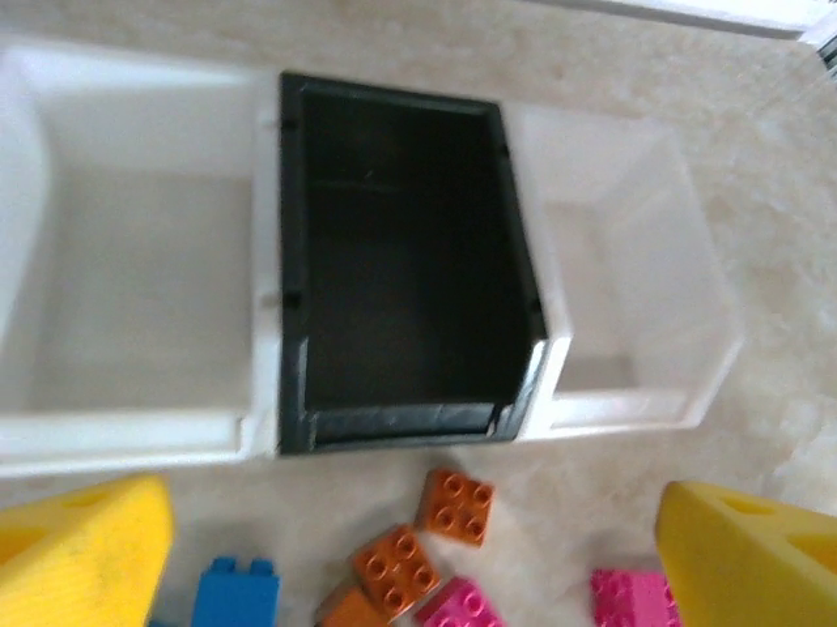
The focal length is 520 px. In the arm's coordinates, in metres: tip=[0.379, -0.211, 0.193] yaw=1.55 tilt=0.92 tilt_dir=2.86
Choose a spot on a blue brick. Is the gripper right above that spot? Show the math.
Blue brick: at (236, 588)
Where the gripper would land: (297, 532)
Gap right in the picture ≈ -0.026 m
Gap up in the picture ≈ -0.023 m
Picture right, in the arm's axes = (cos(yaw), sin(yaw)) = (cos(1.55), sin(1.55)) = (0.021, 1.000)
Picture up, in the arm's axes = (-sin(yaw), cos(yaw)) = (-1.000, 0.021)
Move = gap right * picture right + gap up * picture up = -0.026 * (0.021, 1.000) + (-0.023) * (-1.000, 0.021) = (0.022, -0.026) m
New position = tip + move = (0.379, -0.211) + (0.022, -0.026) = (0.401, -0.237) m
Distance to move = sqrt(0.022^2 + (-0.026)^2) = 0.034 m
Lined up (within 0.02 m)? 0.034 >= 0.02, so no
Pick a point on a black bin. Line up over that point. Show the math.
Black bin: at (392, 421)
Where the gripper would land: (297, 532)
Gap right in the picture ≈ 0.036 m
Gap up in the picture ≈ 0.049 m
Picture right, in the arm's axes = (cos(yaw), sin(yaw)) = (cos(1.55), sin(1.55)) = (0.021, 1.000)
Picture up, in the arm's axes = (-sin(yaw), cos(yaw)) = (-1.000, 0.021)
Move = gap right * picture right + gap up * picture up = 0.036 * (0.021, 1.000) + 0.049 * (-1.000, 0.021) = (-0.048, 0.037) m
New position = tip + move = (0.379, -0.211) + (-0.048, 0.037) = (0.331, -0.174) m
Distance to move = sqrt((-0.048)^2 + 0.037^2) = 0.061 m
Already lined up (within 0.02 m)? 0.061 >= 0.02, so no
